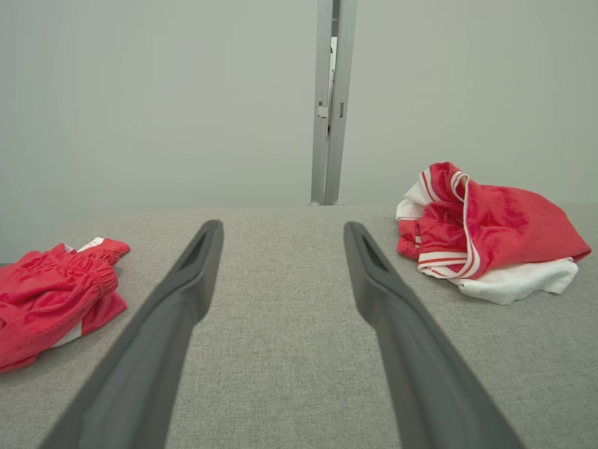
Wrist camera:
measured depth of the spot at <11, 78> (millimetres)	617
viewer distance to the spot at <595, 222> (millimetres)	499
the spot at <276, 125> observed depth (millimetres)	744
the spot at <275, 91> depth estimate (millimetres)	707
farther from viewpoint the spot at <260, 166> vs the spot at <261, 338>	spot at <260, 166>
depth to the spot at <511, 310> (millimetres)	307
